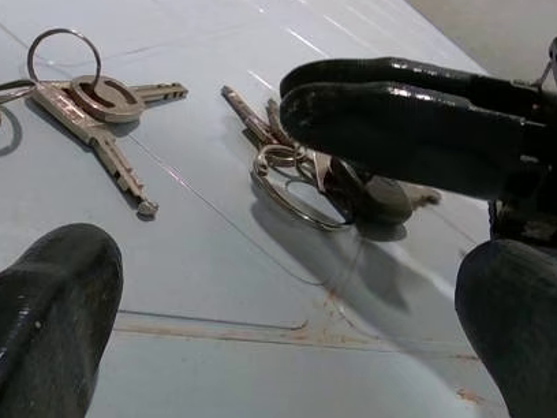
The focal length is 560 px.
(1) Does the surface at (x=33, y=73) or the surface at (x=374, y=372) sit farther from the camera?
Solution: The surface at (x=33, y=73).
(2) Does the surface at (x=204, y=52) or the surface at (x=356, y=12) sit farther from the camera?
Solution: The surface at (x=356, y=12).
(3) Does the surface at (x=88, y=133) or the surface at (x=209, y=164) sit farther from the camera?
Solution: The surface at (x=209, y=164).
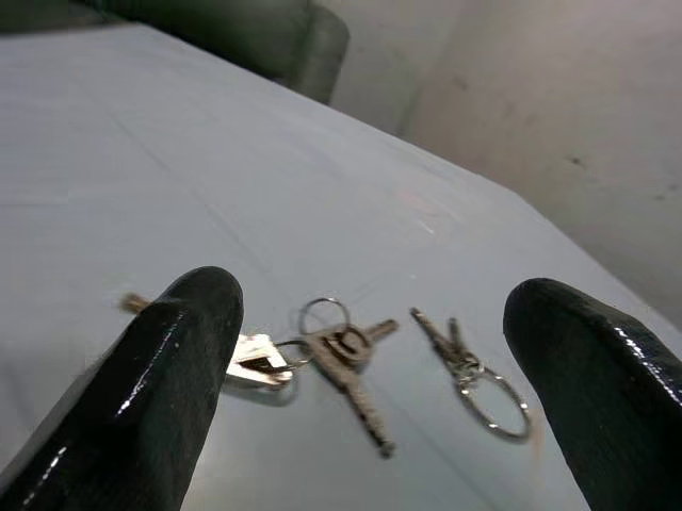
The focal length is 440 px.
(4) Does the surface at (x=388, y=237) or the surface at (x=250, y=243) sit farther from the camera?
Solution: The surface at (x=388, y=237).
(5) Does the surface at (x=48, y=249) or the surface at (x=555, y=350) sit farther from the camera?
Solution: The surface at (x=48, y=249).
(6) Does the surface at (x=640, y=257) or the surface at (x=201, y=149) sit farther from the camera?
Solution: The surface at (x=640, y=257).
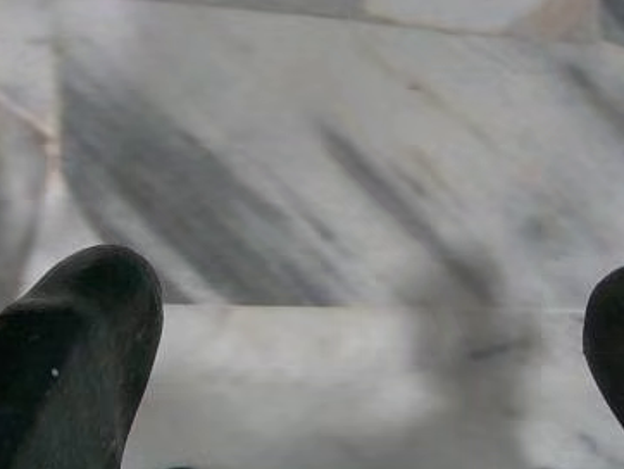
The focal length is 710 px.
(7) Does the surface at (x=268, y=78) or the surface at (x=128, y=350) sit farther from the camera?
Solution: The surface at (x=268, y=78).
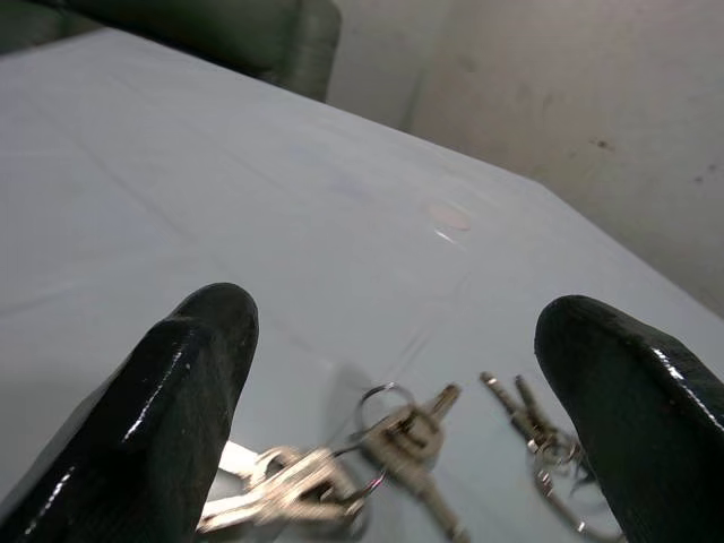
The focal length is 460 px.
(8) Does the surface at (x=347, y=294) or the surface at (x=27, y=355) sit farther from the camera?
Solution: The surface at (x=347, y=294).
